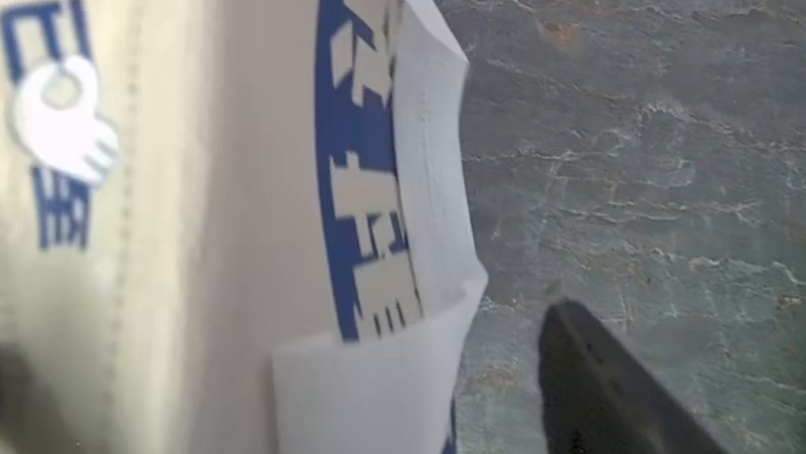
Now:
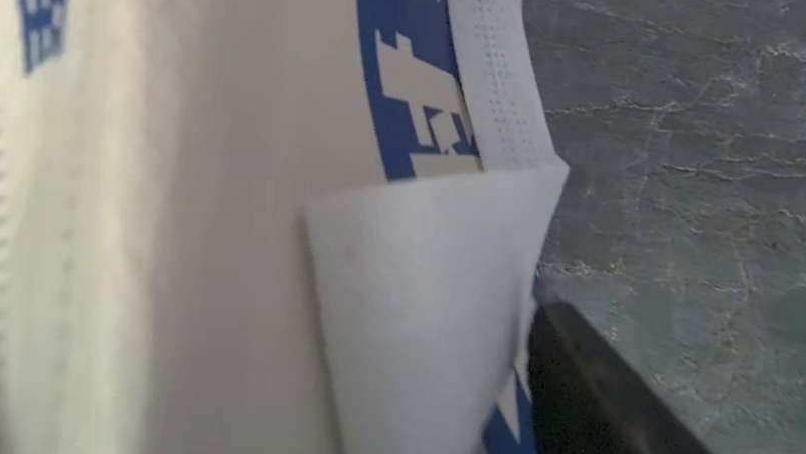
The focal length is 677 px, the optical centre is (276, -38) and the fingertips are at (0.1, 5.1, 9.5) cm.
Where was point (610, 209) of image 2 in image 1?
[514, 250]
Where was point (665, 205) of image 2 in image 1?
[560, 245]
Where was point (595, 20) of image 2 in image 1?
[505, 77]
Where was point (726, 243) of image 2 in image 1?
[609, 278]
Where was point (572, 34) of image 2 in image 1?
[485, 89]
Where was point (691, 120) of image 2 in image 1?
[584, 168]
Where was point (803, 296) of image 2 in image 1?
[671, 324]
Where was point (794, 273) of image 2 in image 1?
[664, 304]
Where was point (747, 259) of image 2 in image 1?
[626, 292]
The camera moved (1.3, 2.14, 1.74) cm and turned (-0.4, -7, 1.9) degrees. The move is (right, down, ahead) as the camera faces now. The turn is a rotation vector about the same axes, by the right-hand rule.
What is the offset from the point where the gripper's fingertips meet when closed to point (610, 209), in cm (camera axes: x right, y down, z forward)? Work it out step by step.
Match in image 1: (514, 250)
Lens distortion: small, but non-square pixels can throw off triangulation
Depth by eye: about 27.2 cm
Right of the camera: about 13.4 cm
Down from the camera: about 9.3 cm
Offset = (right, down, depth) - fingertips = (13.4, 9.3, 27.2) - (0.1, 5.1, 9.5) = (13.3, 4.2, 17.7) cm
Between the fingers? no
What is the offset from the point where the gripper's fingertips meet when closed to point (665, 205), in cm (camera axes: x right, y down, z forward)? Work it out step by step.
Match in image 1: (560, 245)
Lens distortion: small, but non-square pixels can throw off triangulation
Depth by eye: about 27.1 cm
Right of the camera: about 15.6 cm
Down from the camera: about 9.1 cm
Offset = (right, down, depth) - fingertips = (15.6, 9.1, 27.1) - (0.1, 5.1, 9.5) = (15.5, 4.0, 17.6) cm
Between the fingers? no
